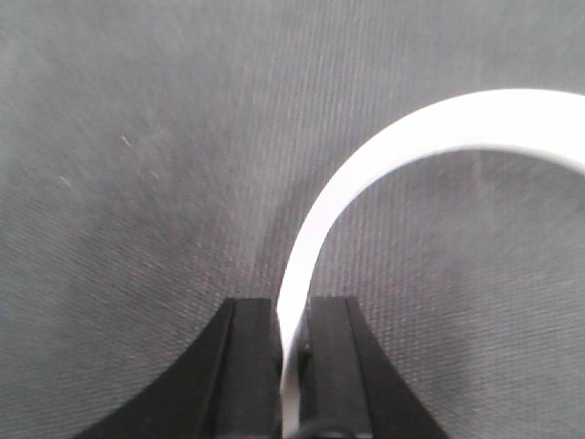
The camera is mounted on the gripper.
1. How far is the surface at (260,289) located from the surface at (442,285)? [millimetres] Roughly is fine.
64
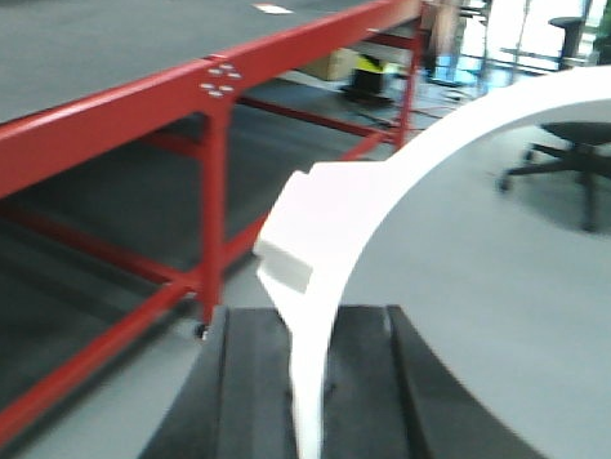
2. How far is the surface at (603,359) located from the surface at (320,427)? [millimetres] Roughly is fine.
1629
